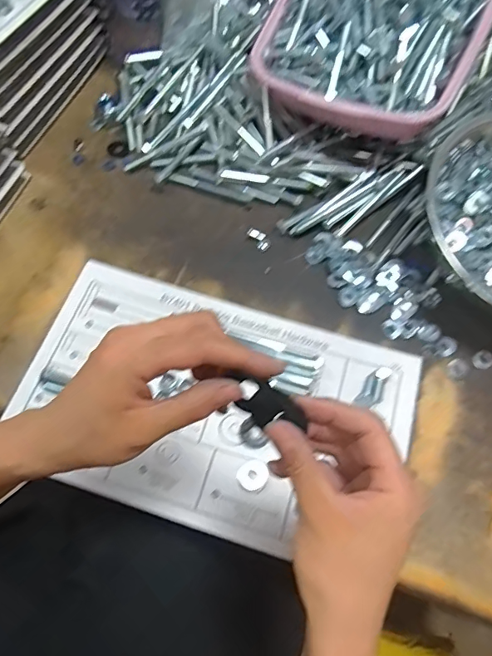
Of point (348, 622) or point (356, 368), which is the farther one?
point (356, 368)

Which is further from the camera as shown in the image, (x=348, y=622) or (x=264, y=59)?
(x=264, y=59)

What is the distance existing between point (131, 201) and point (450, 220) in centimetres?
37.8

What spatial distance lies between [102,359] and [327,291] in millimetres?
335

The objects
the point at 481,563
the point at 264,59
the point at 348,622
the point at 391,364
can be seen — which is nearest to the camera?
the point at 348,622

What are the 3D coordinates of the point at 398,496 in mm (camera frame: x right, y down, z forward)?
(79, 88, 242)

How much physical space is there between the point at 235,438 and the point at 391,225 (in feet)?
1.047

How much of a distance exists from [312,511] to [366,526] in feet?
0.094

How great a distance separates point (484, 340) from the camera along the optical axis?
19.90 inches

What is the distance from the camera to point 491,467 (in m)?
0.450

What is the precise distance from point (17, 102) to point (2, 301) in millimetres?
243

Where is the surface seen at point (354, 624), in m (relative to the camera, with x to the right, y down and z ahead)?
(0.056, 0.152, 0.237)

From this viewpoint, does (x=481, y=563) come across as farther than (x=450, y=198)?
No

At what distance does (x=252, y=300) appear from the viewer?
0.529 metres

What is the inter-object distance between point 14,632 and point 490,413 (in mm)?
476

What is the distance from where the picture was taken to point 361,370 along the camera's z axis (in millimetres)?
486

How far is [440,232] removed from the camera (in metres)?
0.518

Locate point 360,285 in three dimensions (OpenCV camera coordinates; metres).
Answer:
(0.130, -0.048, 0.531)

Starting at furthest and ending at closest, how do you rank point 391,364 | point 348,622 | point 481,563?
point 391,364 > point 481,563 > point 348,622

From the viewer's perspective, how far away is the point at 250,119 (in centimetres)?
60.8

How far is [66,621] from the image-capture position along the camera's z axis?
390 mm

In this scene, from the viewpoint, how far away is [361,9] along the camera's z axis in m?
0.551

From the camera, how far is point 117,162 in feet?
1.995
